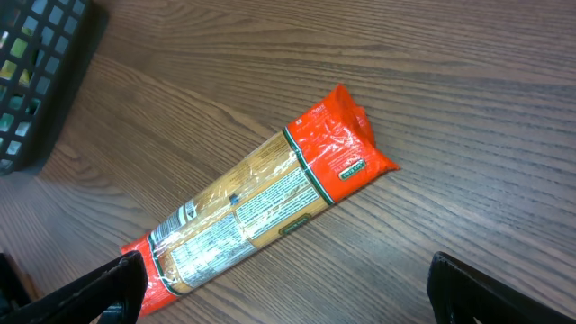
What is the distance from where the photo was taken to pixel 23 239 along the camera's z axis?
1.524 feet

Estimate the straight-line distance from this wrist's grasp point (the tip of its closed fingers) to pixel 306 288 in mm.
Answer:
186

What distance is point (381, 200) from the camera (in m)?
0.255

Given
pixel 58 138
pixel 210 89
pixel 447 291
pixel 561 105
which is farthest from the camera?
pixel 58 138

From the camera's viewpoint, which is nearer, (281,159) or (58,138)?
(281,159)

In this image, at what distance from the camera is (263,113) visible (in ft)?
1.091

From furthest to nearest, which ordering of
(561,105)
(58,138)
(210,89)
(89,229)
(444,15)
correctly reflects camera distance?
(58,138)
(89,229)
(210,89)
(444,15)
(561,105)

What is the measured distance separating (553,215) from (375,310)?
0.146m

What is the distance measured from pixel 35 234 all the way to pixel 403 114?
559mm

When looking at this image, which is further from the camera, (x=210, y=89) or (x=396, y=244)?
(x=210, y=89)

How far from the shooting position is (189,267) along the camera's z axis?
28.1cm

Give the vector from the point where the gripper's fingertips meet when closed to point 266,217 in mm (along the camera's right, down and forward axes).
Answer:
(-16, 16, 168)

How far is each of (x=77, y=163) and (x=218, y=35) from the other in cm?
30.1

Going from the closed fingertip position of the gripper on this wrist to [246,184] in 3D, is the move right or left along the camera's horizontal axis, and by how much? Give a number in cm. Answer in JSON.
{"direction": "left", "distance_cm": 3.7}

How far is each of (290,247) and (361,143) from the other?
0.387 ft

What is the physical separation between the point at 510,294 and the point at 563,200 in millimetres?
201

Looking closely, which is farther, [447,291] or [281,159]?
[281,159]

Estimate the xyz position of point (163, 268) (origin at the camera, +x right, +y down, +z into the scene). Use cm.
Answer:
(-12.1, 10.7, 28.8)

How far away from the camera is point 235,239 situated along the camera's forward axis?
270 mm

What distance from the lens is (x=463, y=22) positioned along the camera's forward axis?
10.46 inches

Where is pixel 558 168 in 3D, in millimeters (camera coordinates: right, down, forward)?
(198, 6, 210)

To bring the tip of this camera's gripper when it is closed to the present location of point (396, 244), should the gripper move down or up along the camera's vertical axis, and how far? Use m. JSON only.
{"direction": "down", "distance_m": 0.035}

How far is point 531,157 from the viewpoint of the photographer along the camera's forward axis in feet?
0.715

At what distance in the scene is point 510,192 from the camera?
218 millimetres

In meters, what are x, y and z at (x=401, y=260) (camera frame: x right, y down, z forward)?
(0.095, 0.081, 0.236)

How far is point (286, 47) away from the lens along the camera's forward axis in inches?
13.53

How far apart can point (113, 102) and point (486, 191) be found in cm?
50.3
